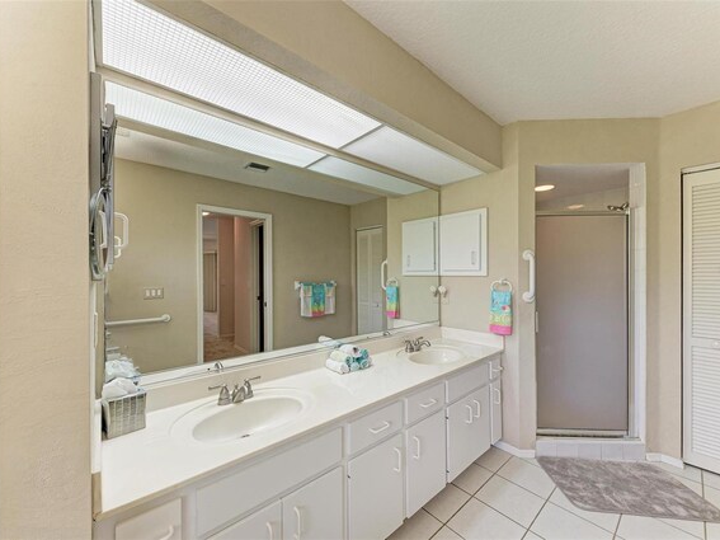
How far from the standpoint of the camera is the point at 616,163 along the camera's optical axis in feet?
7.45

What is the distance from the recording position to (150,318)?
1383mm

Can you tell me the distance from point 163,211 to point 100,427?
907 millimetres

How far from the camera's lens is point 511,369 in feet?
7.55

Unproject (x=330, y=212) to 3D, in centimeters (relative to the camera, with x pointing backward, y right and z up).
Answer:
(-215, -21, 40)

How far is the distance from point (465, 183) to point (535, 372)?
62.1 inches

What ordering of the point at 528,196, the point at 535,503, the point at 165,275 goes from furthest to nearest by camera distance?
the point at 528,196 → the point at 535,503 → the point at 165,275

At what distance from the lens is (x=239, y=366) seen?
5.08ft

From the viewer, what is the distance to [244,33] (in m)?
1.04

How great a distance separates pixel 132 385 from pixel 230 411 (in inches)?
15.4

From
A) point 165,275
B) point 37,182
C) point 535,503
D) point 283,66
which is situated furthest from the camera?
point 535,503

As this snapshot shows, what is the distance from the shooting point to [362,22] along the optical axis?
53.5 inches

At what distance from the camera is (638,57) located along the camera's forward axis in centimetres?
163

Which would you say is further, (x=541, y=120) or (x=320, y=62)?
(x=541, y=120)

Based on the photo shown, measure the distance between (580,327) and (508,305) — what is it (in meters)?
0.76

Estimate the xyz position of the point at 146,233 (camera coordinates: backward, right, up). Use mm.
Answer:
(-1384, -970, 168)

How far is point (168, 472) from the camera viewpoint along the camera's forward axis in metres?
0.88

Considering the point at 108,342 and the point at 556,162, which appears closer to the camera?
the point at 108,342

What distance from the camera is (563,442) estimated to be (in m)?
2.28

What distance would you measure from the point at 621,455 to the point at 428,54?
2.97 meters

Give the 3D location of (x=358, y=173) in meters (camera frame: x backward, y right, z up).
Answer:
(-2.19, -0.01, 0.69)

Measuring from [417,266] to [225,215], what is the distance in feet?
5.32

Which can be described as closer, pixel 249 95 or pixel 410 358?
pixel 249 95
